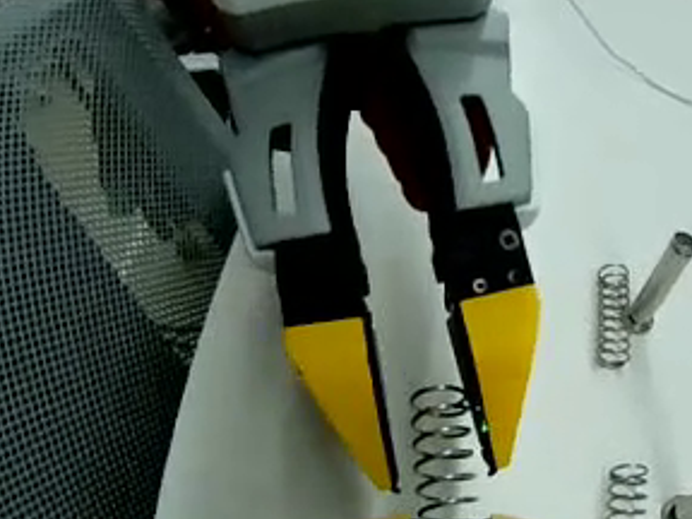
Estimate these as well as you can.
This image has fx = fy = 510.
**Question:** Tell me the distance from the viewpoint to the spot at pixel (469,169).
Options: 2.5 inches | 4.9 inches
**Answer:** 4.9 inches

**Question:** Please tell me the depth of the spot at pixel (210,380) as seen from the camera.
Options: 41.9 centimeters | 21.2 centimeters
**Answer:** 21.2 centimeters

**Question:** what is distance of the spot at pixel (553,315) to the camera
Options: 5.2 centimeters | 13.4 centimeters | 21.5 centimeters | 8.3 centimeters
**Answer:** 21.5 centimeters

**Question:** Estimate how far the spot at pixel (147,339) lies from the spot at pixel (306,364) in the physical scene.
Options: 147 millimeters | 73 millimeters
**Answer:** 147 millimeters

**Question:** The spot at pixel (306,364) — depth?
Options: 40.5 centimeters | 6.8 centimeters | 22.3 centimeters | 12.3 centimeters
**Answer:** 12.3 centimeters

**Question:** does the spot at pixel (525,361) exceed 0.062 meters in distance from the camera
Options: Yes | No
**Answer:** Yes

